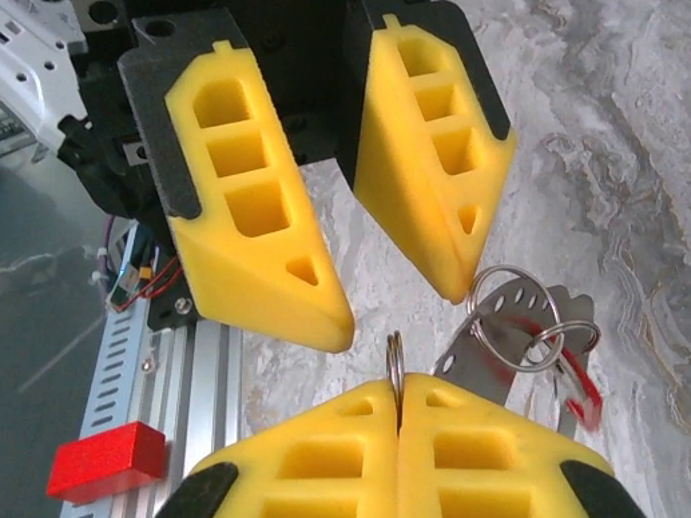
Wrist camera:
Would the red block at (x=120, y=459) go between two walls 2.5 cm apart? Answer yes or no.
no
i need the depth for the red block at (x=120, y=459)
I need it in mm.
About 315 mm.
